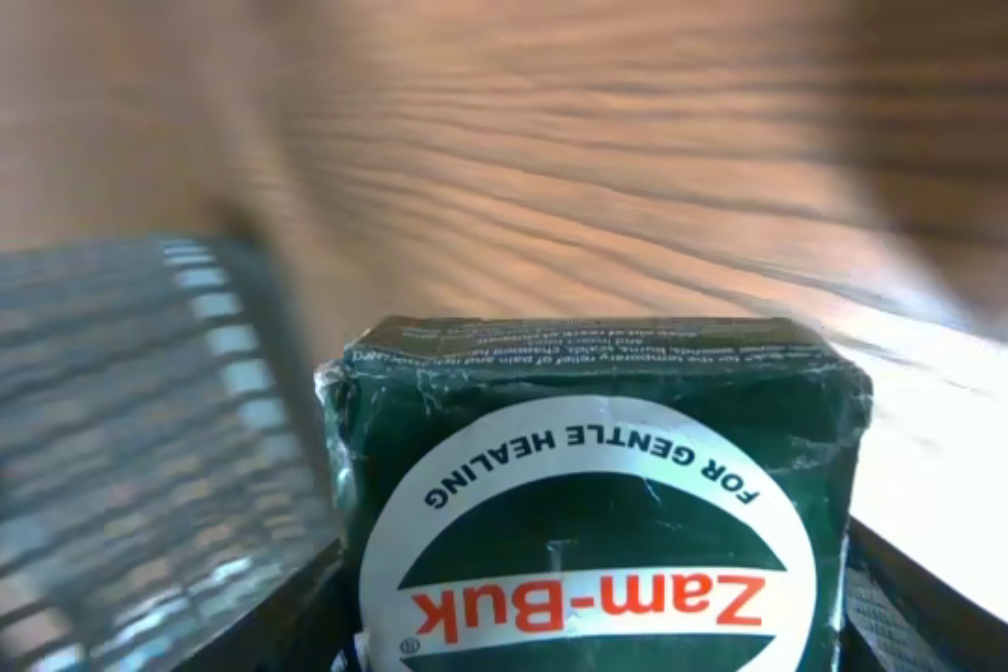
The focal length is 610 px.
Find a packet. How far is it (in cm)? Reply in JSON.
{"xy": [596, 465], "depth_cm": 6.9}
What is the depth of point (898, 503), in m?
0.138
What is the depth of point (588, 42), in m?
0.152
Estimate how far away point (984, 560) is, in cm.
12.8
